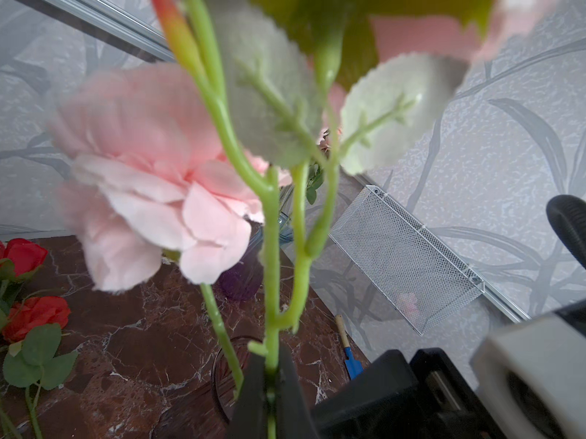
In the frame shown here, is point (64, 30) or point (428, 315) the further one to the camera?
point (428, 315)

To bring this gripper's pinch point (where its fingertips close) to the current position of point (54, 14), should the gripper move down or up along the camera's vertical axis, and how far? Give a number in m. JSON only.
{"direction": "up", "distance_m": 0.299}

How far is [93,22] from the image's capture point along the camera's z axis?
29.3 centimetres

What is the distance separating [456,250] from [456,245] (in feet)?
0.04

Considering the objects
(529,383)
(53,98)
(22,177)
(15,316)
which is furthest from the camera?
(22,177)

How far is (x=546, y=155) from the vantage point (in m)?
0.60

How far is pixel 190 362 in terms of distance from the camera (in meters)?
0.44

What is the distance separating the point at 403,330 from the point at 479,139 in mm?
531

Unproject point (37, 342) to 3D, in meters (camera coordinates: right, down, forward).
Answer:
(-0.344, 0.156, 0.304)

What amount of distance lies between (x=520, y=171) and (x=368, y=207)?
13.74 inches

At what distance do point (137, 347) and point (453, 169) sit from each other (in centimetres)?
82.2

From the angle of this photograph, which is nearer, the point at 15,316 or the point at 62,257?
the point at 15,316

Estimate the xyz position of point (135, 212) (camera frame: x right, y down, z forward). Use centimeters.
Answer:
(-4.2, -0.2, 6.2)

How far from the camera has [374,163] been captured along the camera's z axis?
0.07 metres

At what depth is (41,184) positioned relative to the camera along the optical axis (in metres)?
0.40

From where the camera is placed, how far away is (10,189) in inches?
14.76

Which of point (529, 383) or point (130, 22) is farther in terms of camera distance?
point (130, 22)

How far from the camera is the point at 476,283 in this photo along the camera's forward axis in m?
0.64

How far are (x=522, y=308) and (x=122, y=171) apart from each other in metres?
0.84

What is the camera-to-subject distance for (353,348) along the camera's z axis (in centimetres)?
76.9

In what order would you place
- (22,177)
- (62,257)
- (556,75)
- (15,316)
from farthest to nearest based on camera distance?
(556,75), (62,257), (22,177), (15,316)

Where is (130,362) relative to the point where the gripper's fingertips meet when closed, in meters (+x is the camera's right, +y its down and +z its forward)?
(-0.260, 0.169, 0.291)

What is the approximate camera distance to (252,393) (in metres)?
0.07

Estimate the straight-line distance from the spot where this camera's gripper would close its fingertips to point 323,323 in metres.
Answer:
0.72

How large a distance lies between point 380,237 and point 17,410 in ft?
2.62

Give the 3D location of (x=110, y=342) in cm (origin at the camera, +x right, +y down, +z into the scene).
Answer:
(-30.5, 19.2, 38.6)

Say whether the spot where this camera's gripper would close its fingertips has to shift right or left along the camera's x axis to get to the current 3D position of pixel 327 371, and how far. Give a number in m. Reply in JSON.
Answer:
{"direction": "right", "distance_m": 0.093}
